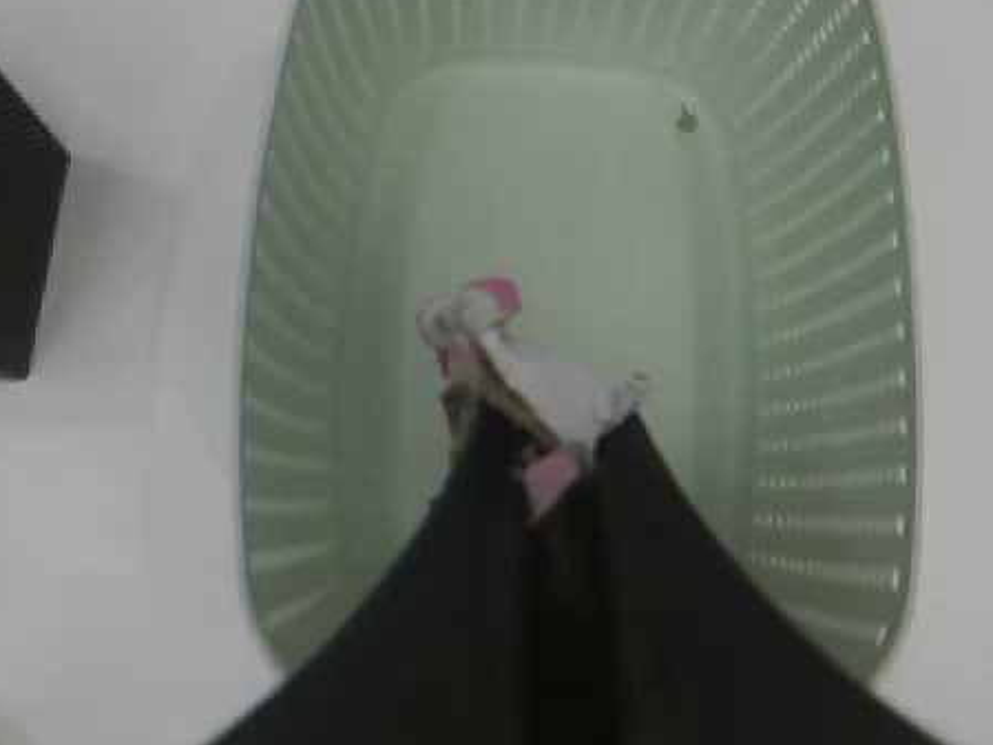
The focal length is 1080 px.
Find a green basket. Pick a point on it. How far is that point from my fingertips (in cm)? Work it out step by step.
Where the fingertips would meet: at (550, 442), depth ≈ 12.1 cm
Green basket: at (823, 392), depth ≈ 29.8 cm
Ahead = object depth - fingertip depth = 29.8 - 12.1 = 17.7 cm
Right of the fingertips ≈ 7.3 cm
Down from the fingertips ≈ 2.3 cm
Total distance = √(ahead² + right² + down²) = √(17.7² + 7.3² + 2.3²) = 19.3 cm
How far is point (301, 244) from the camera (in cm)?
28.5
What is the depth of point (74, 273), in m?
0.329
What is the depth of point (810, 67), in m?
0.318
